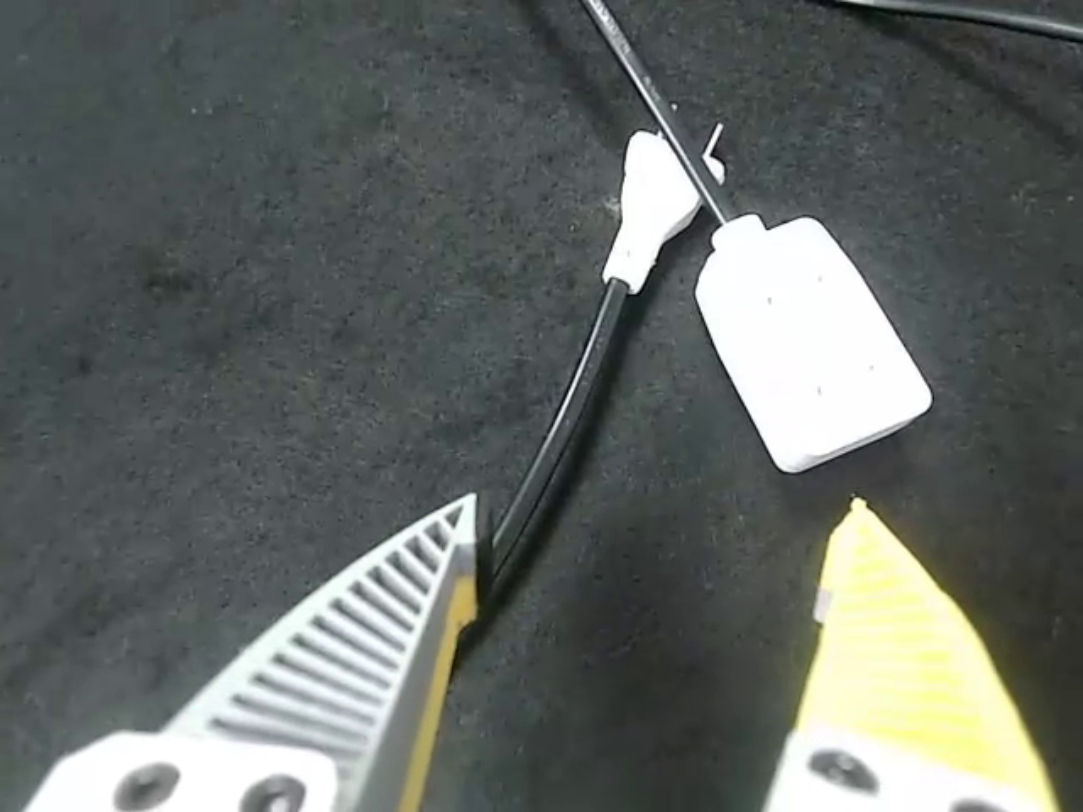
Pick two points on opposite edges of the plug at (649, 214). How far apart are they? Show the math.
Physical span: about 1.7 cm
Edge pixels: (622, 209), (690, 222)
Span in the image = sqrt((690 - 622)^2 + (222 - 209)^2) = 69 px
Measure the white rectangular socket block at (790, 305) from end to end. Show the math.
Physical span: about 5.7 cm
Edge pixels: (745, 217), (862, 446)
Span in the image = sqrt((862 - 745)^2 + (446 - 217)^2) = 257 px
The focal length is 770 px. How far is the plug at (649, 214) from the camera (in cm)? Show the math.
Distance = focal length * physical span / span in the image = 770 * 1.7 / 69 = 19.0 cm
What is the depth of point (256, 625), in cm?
16.3
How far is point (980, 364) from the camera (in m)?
0.173
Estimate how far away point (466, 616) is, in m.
0.113
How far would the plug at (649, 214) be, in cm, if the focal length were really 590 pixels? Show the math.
Distance = focal length * physical span / span in the image = 590 * 1.7 / 69 = 14.5 cm
